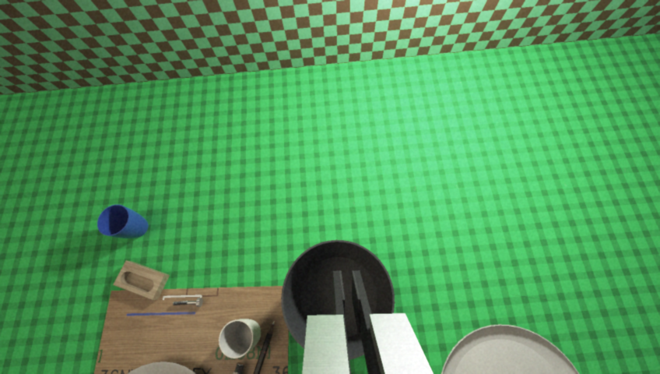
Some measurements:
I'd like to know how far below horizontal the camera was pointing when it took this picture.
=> approx. 70 degrees
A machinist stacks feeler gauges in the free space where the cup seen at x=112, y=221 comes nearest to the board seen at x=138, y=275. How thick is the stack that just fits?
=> approx. 1.4 inches
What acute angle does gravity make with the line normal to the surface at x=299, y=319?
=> approx. 83 degrees
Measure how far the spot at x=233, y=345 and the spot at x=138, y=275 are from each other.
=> approx. 8.2 inches
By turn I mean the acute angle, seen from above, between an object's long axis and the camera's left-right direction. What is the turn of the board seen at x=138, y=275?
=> approx. 18 degrees
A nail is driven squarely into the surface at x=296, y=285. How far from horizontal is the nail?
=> approx. 8 degrees
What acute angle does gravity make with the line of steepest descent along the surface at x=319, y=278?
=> approx. 90 degrees
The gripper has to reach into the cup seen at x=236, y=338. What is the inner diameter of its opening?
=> approx. 1.8 inches
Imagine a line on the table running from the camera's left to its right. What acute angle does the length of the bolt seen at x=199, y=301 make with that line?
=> approx. 3 degrees
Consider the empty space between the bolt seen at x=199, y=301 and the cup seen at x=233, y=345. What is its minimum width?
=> approx. 2.6 inches
